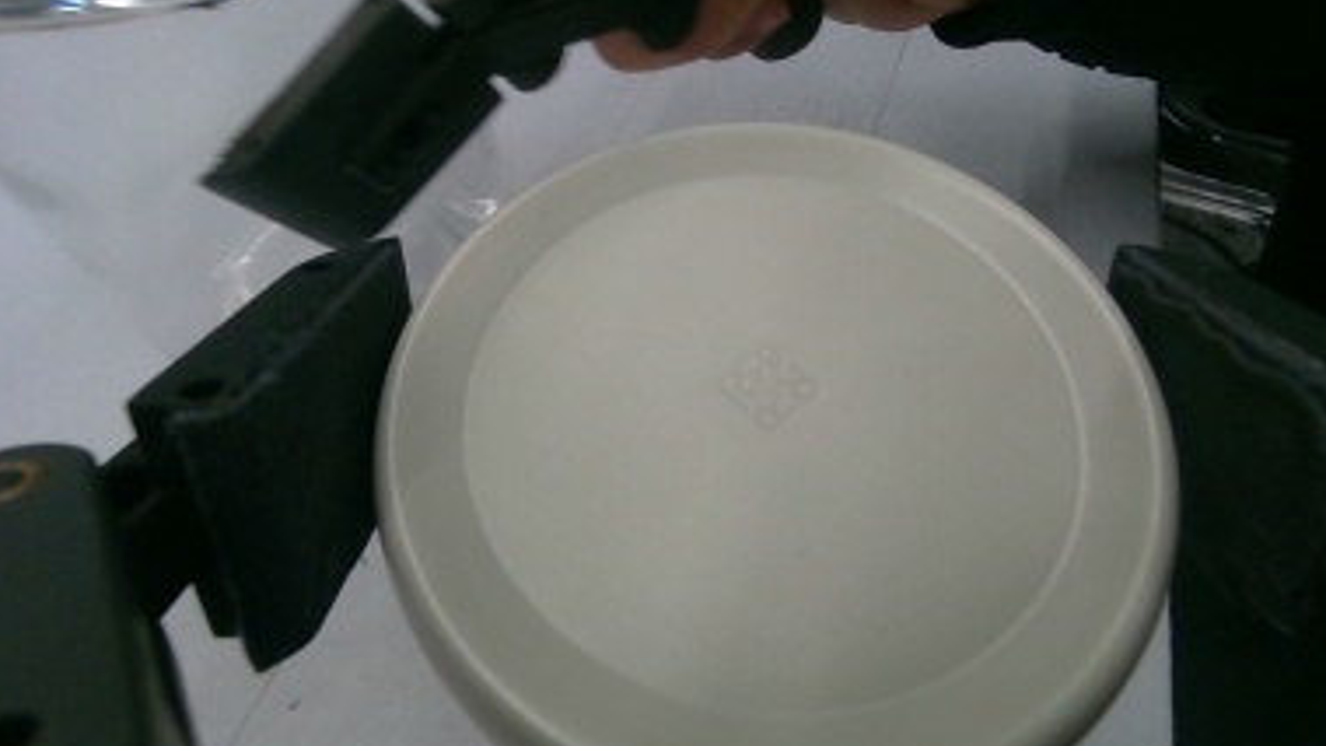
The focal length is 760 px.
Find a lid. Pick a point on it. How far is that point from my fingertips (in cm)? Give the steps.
Where the fingertips would meet: at (740, 317), depth ≈ 10.8 cm
Lid: at (778, 457), depth ≈ 8.0 cm
Forward = object depth - fingertip depth = 8.0 - 10.8 = -2.8 cm
Right of the fingertips ≈ 0.3 cm
Down from the fingertips ≈ 1.6 cm
Total distance = √(forward² + right² + down²) = √((-2.8)² + 0.3² + 1.6²) = 3.2 cm
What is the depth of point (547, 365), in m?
0.085
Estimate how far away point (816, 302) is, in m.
0.088
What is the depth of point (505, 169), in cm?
27.6
